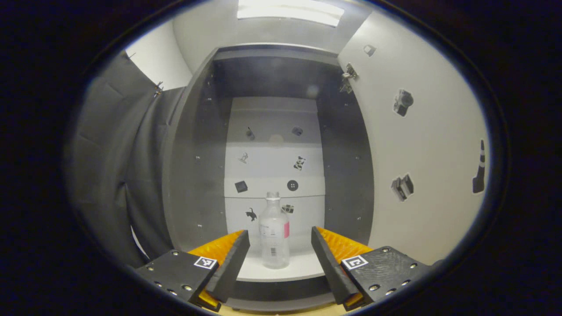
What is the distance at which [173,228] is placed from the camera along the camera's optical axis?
0.481 feet

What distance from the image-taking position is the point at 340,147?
0.390 metres

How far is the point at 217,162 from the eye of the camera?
402 mm

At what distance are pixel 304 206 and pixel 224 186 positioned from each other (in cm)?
29.7

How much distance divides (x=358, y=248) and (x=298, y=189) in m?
0.398

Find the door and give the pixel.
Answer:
[422,145]

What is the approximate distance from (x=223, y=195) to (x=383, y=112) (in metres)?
0.511

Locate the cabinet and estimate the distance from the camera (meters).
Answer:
(193, 175), 0.245 meters

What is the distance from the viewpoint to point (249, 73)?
0.362 metres

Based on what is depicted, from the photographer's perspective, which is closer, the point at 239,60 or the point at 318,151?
the point at 239,60

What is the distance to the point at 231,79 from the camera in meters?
0.379

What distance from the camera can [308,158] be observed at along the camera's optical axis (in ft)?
1.679

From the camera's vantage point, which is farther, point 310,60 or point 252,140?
point 252,140

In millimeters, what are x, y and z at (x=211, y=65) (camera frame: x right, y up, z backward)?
(-182, 283, -254)

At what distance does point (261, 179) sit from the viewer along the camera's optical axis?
479mm

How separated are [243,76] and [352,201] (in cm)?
52.9

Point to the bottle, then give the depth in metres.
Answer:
(274, 232), 0.234 metres

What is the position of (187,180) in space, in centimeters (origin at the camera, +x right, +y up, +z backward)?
(-17.6, -4.5, -22.0)

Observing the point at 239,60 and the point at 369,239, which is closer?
the point at 369,239

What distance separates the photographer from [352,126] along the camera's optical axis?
1.037 feet
